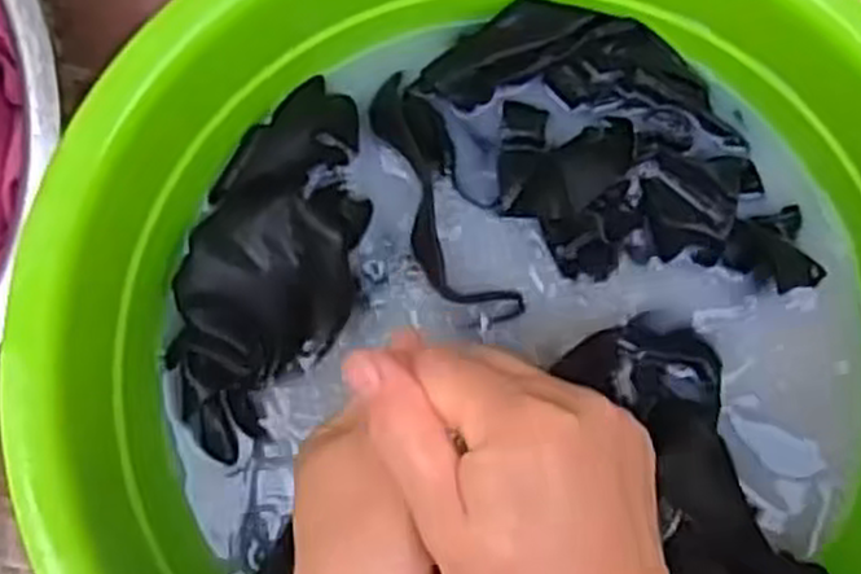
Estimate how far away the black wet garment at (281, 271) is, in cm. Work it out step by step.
Edges: (351, 101), (193, 439)
True span ≈ 17.8 cm
Span in pixels = √((351 − 193)² + (439 − 101)²) = 373 px
Focal length ≈ 1010 px
Distance from the camera = focal length × true span ÷ span in pixels = 1010 × 17.8 ÷ 373 = 48.2 cm
